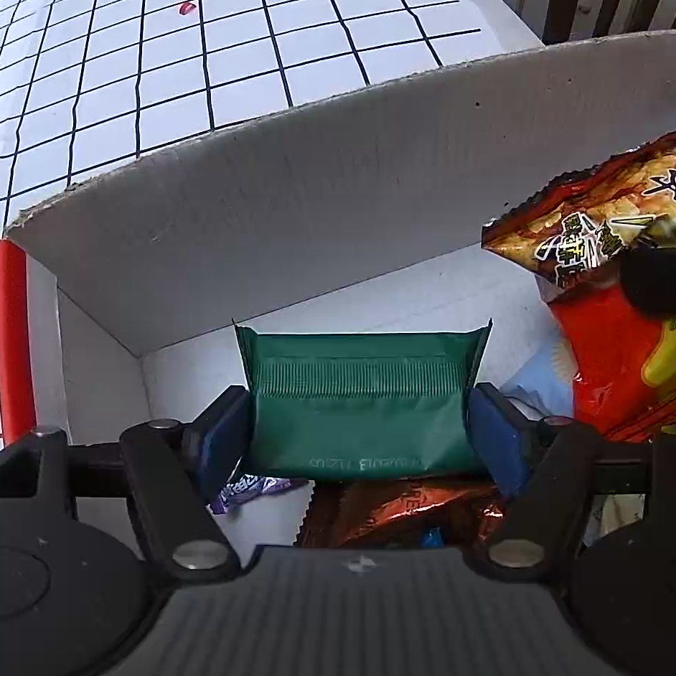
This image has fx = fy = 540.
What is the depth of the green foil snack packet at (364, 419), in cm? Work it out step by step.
True size ≈ 4.1 cm
Endpoints: (363, 334), (366, 478)
Apparent size = sqrt((366 - 363)^2 + (478 - 334)^2) = 144 px
Depth = focal length * true size / apparent size = 540 * 4.1 / 144 = 15.4 cm
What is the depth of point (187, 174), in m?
0.154
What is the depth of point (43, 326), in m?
0.141
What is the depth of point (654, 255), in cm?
12.9
